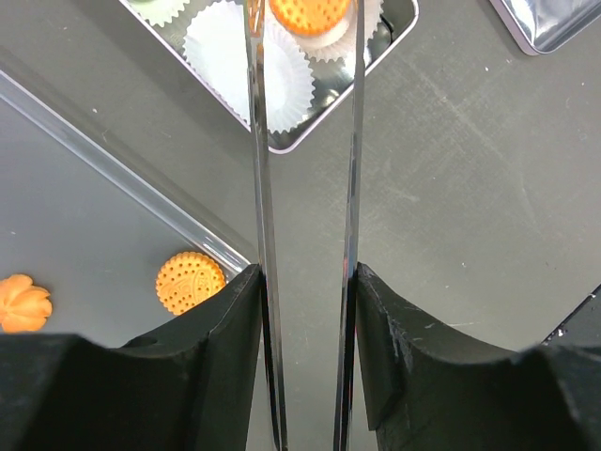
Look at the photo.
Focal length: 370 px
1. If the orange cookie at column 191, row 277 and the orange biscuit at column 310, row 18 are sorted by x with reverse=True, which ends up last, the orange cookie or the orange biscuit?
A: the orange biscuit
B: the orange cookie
B
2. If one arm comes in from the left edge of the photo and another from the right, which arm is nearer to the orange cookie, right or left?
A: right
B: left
B
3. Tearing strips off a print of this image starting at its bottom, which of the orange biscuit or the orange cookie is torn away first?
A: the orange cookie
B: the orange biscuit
A
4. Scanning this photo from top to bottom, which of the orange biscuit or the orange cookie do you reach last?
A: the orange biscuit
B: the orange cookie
B
